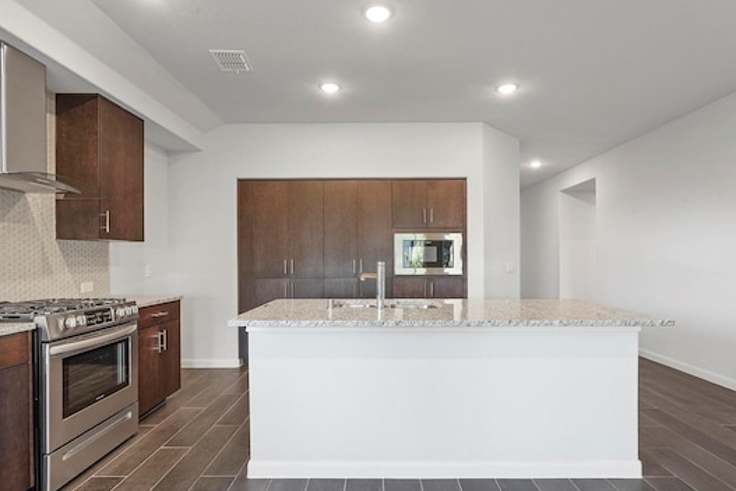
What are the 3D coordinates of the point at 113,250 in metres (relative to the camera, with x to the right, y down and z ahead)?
(-2.38, 0.05, 4.16)

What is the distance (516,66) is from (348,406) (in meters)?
2.77

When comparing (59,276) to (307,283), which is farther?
(307,283)

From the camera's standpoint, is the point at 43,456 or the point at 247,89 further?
the point at 247,89

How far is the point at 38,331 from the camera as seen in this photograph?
7.29 ft

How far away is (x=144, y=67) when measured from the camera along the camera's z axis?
3.35 metres

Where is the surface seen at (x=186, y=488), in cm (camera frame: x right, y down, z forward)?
(-97, 130, 232)

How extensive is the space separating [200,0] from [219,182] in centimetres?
252

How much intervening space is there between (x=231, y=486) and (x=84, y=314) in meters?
1.25

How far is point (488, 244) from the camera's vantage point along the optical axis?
4772 mm

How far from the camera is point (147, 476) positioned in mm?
2467

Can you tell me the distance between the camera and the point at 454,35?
9.64ft

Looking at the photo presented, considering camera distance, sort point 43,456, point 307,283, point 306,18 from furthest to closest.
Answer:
point 307,283 > point 306,18 > point 43,456

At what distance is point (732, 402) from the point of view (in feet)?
11.6

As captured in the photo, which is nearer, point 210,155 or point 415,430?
point 415,430

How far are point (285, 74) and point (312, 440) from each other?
272 centimetres

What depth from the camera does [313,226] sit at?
15.8 feet

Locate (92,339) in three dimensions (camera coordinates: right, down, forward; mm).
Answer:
(-1578, 544, 2536)

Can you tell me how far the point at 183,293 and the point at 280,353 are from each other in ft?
9.33

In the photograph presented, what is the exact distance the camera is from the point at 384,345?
2.47 meters

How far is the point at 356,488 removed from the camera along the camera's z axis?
2298mm

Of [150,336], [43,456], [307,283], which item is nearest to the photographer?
[43,456]

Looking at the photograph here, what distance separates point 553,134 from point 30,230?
16.8ft
